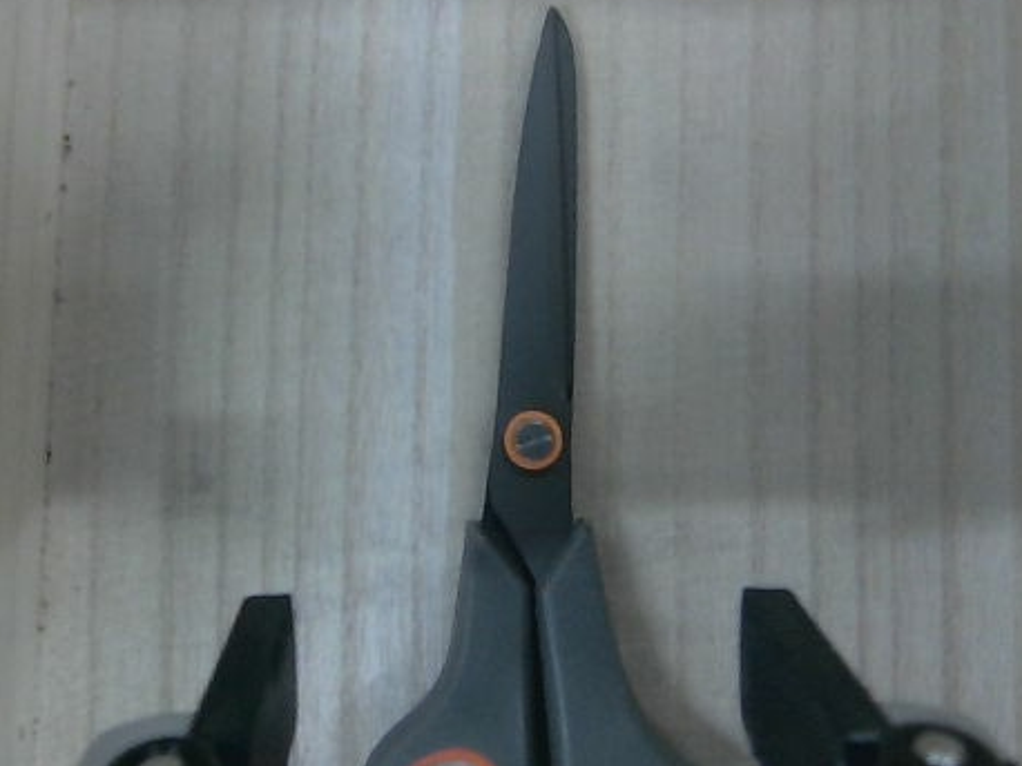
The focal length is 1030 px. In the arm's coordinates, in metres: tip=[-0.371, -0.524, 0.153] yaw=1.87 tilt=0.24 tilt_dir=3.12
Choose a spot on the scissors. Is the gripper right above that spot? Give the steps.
Scissors: pixel (532, 704)
Where the gripper would land: (493, 612)
Offset right in the picture ≈ 0.007 m
Offset up in the picture ≈ -0.016 m
Picture right, in the arm's axes = (cos(yaw), sin(yaw)) = (cos(1.87), sin(1.87)) = (-0.295, 0.956)
Picture up, in the arm's axes = (-sin(yaw), cos(yaw)) = (-0.956, -0.295)
Move = offset right × picture right + offset up × picture up = 0.007 × (-0.295, 0.956) + (-0.016) × (-0.956, -0.295) = (0.013, 0.011) m
Target = tip + move = (-0.371, -0.524) + (0.013, 0.011) = (-0.358, -0.513) m
Distance to move = √(0.013² + 0.011²) = 0.017 m
Lined up (within 0.02 m)? 0.017 < 0.02, so yes
